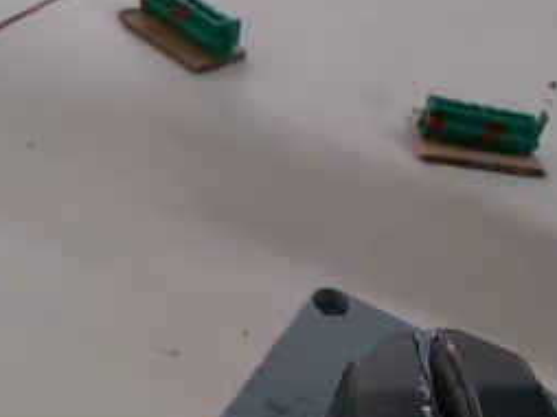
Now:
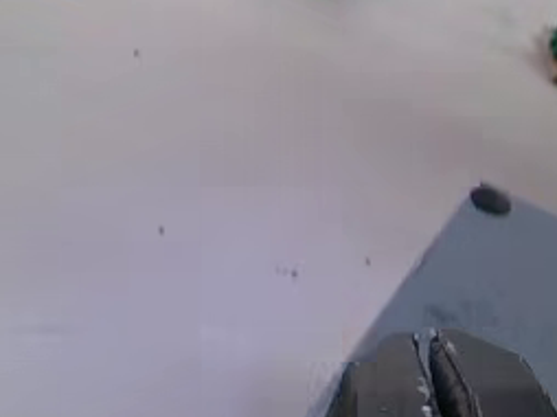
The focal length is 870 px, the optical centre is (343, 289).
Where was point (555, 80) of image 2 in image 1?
[423, 158]
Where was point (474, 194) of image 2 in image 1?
[317, 295]
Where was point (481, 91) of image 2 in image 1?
[354, 170]
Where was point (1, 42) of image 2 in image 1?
out of view
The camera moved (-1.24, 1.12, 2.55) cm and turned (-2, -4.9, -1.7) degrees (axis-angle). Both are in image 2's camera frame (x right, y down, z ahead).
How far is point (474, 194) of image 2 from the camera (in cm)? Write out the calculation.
In image 1: (317, 295)
Lens distortion: small
With the camera's turn undone = (317, 295) rotated by (2, 4.9, 1.7) degrees = (392, 265)
Shift in x = 392 - 474 = -82 px
Pixels from centre = 392 - 343 = 49 px
Depth = (focal length * move right - pixels from centre * move ahead) / shift = (870 * (-1.24) - 49 * 2.55) / (-82) = (-1078.8 - 124.95) / (-82) = -1203.75 / (-82) = 14.7 cm
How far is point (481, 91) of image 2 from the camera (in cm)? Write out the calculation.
In image 1: (354, 170)
Lens distortion: small
With the camera's turn undone = (354, 170) rotated by (2, 4.9, 1.7) degrees = (433, 140)
Shift in y = 140 - 91 = 49 px
Pixels from centre = 140 - 289 = -149 px
Depth = (focal length * move down - pixels from centre * move ahead) / shift = (870 * 1.12 - (-149) * 2.55) / 49 = (974.4 - (-379.95)) / 49 = 1354.35 / 49 = 27.6 cm
